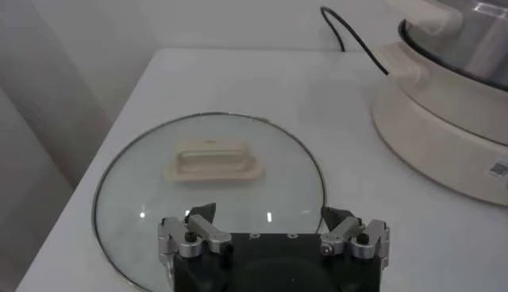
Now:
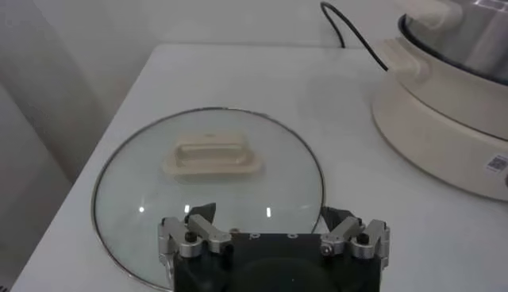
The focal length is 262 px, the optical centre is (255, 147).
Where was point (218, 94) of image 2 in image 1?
[219, 98]
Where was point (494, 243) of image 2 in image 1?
[497, 248]
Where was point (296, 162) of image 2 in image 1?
[297, 167]
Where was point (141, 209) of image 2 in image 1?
[142, 215]
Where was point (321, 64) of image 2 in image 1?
[321, 69]
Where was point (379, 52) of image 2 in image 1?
[379, 58]
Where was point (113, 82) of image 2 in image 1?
[114, 87]
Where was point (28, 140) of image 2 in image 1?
[28, 145]
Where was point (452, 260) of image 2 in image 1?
[454, 266]
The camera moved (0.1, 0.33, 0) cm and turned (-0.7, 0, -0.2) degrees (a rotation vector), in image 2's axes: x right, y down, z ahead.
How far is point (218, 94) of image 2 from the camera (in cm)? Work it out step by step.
Same point in image 1: (219, 98)
Lens distortion: small
With the camera's turn undone = (219, 98) rotated by (0.7, 0, 0.2) degrees = (219, 95)
Parallax in x = 219 - 218 = 1 px, too small to triangulate
Estimated depth: about 48.8 cm
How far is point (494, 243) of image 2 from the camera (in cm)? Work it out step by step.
Same point in image 1: (497, 248)
Lens distortion: small
With the camera's turn undone = (497, 248) rotated by (0.7, 0, 0.2) degrees = (496, 245)
Parallax in x = 496 - 494 = 2 px, too small to triangulate
Estimated depth: about 29.9 cm
